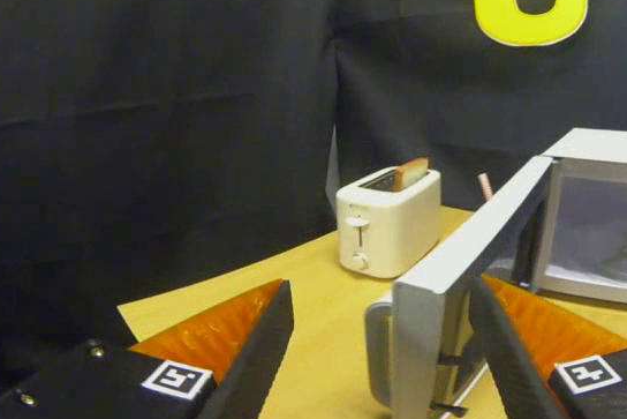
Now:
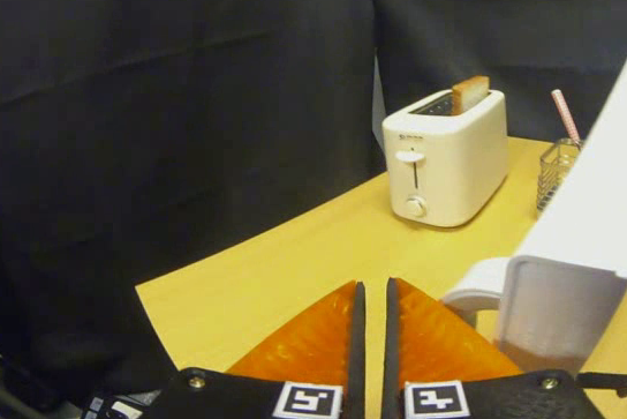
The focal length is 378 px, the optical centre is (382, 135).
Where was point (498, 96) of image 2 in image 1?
[435, 175]
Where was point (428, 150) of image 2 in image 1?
[372, 218]
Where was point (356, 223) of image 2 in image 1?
[308, 271]
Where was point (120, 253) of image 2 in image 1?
[87, 276]
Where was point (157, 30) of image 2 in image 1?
[145, 81]
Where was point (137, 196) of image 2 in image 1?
[109, 229]
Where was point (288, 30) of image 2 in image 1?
[259, 94]
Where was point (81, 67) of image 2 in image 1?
[73, 104]
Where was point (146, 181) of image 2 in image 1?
[119, 217]
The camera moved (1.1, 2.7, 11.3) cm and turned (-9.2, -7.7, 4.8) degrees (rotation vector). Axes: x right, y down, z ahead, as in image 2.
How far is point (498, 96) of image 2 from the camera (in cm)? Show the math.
Match in image 1: (435, 175)
Lens distortion: too large to triangulate
Depth by eye: about 55.5 cm
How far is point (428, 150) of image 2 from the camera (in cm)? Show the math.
Match in image 1: (372, 218)
Lens distortion: too large to triangulate
Depth by eye: about 45.0 cm
